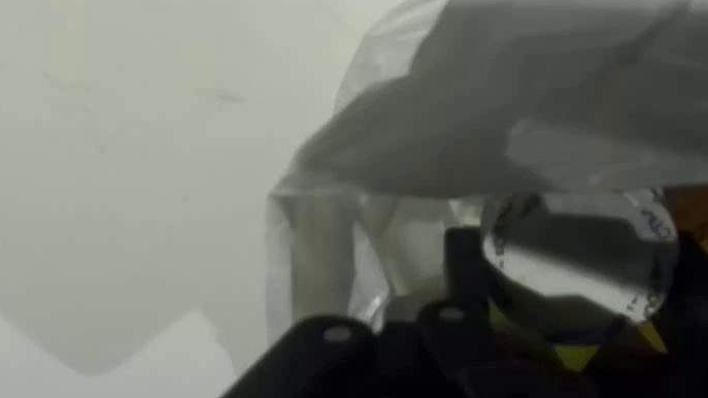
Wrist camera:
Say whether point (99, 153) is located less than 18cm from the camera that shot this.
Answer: No.
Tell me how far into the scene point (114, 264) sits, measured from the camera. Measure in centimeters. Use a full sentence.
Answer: In this image, the depth of point (114, 264) is roughly 28.0cm.
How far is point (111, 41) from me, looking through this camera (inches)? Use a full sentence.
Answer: In this image, the depth of point (111, 41) is roughly 9.9in.
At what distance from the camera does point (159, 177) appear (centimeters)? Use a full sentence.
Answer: From the lens, point (159, 177) is about 26.4cm away.
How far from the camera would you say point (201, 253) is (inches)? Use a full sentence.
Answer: Relative to the camera, point (201, 253) sits at a depth of 10.6in.
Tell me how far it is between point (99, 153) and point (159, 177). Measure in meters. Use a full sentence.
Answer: Measured in 3D, the distance from point (99, 153) to point (159, 177) is 0.022m.
